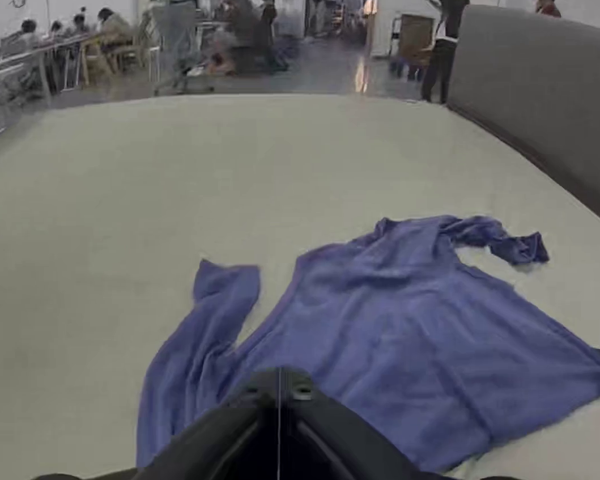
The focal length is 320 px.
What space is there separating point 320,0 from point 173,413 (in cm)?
738.5

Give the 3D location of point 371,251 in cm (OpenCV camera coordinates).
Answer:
(10.4, 1.8, 46.2)

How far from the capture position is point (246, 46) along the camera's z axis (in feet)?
11.703

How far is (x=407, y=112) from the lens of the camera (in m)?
1.167

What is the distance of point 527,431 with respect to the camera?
0.266m

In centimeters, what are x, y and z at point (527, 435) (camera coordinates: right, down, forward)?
(26.1, 22.2, 26.5)

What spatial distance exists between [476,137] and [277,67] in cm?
393.7

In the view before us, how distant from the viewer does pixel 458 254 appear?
496 millimetres

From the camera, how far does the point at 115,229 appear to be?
485mm

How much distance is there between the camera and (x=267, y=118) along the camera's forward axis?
3.167 ft

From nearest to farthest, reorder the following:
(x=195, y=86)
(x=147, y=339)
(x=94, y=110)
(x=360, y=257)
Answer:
(x=147, y=339) < (x=360, y=257) < (x=94, y=110) < (x=195, y=86)

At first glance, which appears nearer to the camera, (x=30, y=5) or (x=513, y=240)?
(x=513, y=240)

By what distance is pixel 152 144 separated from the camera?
2.507ft

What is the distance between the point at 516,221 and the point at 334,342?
528mm

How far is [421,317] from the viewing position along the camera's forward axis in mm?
373

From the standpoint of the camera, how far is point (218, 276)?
0.419 m

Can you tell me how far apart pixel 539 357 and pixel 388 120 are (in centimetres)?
91.8

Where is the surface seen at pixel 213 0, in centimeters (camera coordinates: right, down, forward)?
(-161.8, -472.1, 503.5)

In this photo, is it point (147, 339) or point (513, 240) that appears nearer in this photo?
point (147, 339)

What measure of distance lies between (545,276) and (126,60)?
571.8cm

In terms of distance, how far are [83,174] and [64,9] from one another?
708.8 cm

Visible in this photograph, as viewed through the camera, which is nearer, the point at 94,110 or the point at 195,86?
the point at 94,110

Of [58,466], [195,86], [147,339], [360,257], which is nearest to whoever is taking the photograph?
[58,466]
